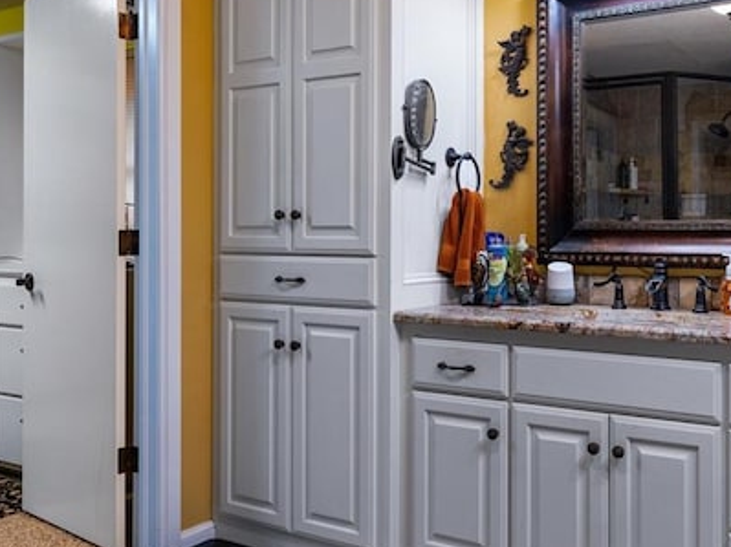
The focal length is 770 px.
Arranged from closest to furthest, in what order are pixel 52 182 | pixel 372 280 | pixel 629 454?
pixel 629 454 < pixel 372 280 < pixel 52 182

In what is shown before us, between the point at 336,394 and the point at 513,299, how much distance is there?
0.67 meters

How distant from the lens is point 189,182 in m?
2.74

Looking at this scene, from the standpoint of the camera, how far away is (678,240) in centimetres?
243

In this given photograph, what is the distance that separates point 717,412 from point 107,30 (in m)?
2.29

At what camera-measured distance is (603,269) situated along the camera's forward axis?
2.59 meters

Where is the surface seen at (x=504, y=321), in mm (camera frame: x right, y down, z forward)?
(396, 135, 2174)

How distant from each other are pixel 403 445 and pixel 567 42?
1.47m

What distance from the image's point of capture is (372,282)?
2.41 m

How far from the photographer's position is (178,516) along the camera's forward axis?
2.73 m

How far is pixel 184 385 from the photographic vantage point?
2747 mm

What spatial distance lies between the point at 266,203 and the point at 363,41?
25.4 inches

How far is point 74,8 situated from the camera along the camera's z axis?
287 centimetres

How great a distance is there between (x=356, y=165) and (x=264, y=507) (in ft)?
3.95

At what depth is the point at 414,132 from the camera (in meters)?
2.45

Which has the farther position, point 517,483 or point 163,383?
point 163,383

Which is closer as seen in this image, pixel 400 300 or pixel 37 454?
pixel 400 300

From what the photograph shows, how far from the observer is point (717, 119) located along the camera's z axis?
235 centimetres

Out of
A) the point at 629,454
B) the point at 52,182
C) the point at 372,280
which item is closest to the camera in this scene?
the point at 629,454

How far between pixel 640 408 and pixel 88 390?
189 centimetres

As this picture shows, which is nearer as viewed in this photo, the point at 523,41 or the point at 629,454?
the point at 629,454

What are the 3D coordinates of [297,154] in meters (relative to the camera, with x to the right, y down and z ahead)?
(-0.22, -0.40, 2.58)

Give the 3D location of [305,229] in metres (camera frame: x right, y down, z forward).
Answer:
(-0.20, -0.15, 2.57)
